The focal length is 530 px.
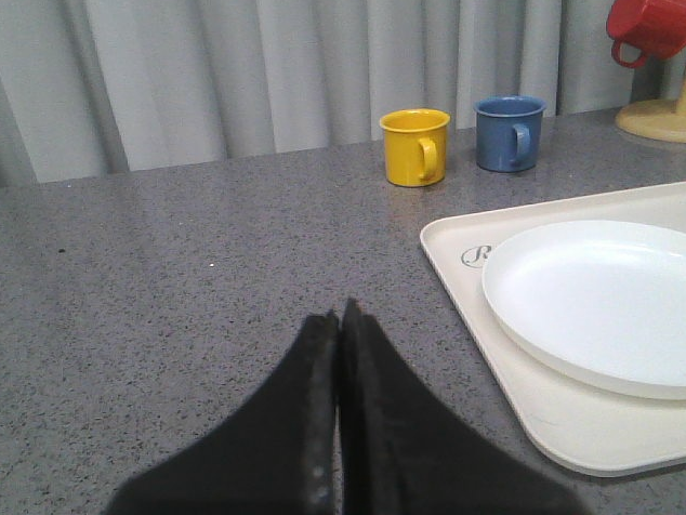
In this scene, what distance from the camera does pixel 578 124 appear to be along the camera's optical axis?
720 millimetres

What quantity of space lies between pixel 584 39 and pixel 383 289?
0.530m

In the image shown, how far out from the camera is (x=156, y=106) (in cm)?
68.7

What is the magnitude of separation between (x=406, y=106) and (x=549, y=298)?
42.8cm

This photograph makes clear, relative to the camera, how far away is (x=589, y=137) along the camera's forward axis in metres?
0.676

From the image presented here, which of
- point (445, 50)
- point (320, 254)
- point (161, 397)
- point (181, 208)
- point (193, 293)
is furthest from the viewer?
point (445, 50)

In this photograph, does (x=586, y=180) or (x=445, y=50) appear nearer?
(x=586, y=180)

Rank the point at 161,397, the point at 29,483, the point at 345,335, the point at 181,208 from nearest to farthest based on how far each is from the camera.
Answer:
the point at 345,335 → the point at 29,483 → the point at 161,397 → the point at 181,208

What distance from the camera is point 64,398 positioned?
353 millimetres

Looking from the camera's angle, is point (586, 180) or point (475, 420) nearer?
point (475, 420)

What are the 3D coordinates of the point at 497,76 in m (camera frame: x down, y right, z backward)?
(-0.256, 0.218, -0.742)

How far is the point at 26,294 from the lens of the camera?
1.541 feet

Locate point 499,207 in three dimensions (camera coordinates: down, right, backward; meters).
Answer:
(-0.051, 0.157, -0.533)

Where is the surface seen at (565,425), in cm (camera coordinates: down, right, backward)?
(9.1, 12.1, -29.6)

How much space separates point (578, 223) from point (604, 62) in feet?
1.360

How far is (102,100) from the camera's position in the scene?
2.287 feet

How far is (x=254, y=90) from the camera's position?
709mm

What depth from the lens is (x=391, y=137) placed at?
1.895 feet

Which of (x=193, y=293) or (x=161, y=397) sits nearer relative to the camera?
(x=161, y=397)

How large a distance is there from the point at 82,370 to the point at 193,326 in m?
0.078

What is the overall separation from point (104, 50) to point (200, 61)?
0.373ft

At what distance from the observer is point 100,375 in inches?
14.51

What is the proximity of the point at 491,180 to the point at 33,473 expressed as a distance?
0.490m
